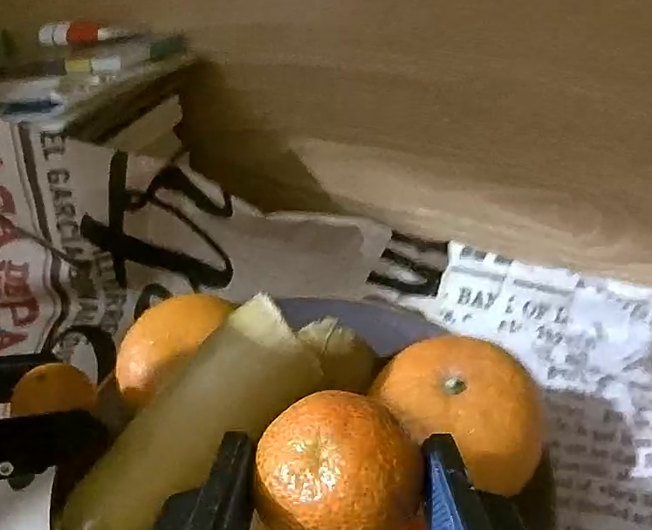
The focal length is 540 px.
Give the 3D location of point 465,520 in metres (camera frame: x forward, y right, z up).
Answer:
(0.080, 0.023, -0.042)

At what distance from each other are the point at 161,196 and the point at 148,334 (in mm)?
85

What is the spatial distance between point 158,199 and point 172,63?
0.085 metres

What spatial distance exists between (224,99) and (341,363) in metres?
0.188

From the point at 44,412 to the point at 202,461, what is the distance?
5.7 cm

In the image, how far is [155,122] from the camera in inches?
11.74

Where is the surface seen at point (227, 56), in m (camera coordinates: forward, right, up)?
(0.295, -0.057, 0.122)

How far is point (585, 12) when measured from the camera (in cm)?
19.6

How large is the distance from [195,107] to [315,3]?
11.0 centimetres

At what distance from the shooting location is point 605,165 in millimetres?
232

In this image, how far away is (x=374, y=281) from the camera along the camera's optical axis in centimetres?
29.6

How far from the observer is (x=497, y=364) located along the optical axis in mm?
173

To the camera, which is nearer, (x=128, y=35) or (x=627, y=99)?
(x=627, y=99)

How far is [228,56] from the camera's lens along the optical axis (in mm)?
295

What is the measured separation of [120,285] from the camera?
0.952 feet

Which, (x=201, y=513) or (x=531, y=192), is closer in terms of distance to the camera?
(x=201, y=513)

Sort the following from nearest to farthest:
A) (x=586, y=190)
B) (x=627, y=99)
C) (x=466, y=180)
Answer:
(x=627, y=99), (x=586, y=190), (x=466, y=180)

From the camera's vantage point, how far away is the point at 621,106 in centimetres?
21.2

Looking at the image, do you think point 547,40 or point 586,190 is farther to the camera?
point 586,190

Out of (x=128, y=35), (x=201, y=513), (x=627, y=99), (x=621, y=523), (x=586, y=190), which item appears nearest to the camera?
(x=201, y=513)

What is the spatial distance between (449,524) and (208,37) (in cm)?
28.8

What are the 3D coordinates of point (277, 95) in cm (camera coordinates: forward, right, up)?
(29.7, -2.7, 9.7)

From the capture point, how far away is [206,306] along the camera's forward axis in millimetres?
211
